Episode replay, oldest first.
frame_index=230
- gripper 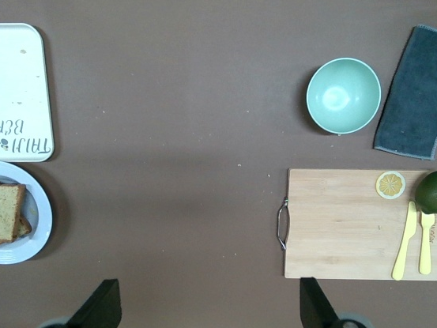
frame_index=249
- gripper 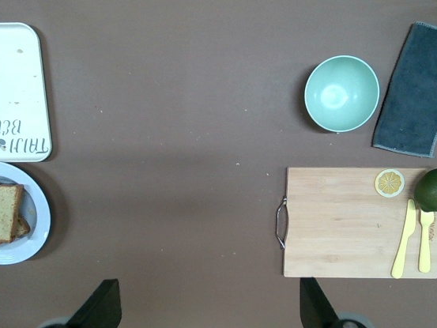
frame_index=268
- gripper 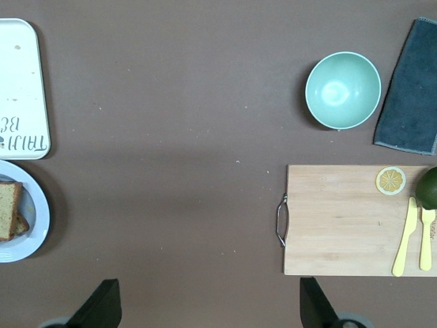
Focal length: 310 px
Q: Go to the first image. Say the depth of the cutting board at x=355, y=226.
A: approximately 61 centimetres
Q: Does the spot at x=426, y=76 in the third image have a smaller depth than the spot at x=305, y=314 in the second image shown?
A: no
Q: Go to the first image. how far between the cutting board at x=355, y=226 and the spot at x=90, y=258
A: approximately 57 centimetres
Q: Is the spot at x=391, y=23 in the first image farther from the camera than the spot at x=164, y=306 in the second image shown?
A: no
